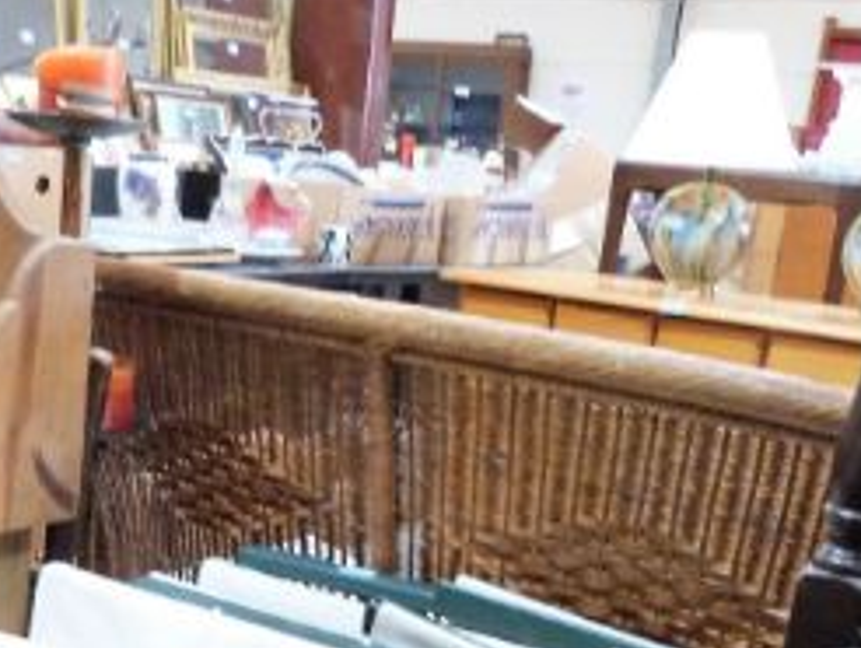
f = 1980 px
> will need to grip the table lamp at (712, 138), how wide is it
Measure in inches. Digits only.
12.4
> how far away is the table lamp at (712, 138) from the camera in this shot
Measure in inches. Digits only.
147.0
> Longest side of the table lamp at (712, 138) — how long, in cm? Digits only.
48.5
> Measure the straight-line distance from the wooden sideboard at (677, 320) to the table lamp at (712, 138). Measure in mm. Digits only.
360
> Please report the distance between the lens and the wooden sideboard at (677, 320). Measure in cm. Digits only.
368.8
